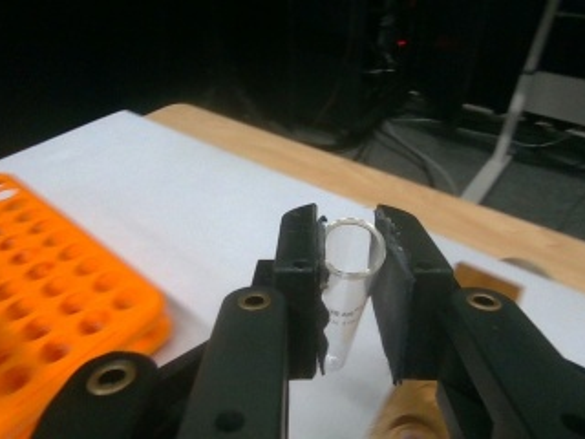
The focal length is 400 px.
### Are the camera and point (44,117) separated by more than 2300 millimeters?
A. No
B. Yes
A.

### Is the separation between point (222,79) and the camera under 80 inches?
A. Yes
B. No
A.

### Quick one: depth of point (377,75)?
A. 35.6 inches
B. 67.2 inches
B.

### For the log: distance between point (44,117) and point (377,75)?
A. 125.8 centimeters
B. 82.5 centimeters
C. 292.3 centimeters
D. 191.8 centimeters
A.

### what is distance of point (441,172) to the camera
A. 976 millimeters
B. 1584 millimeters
B.

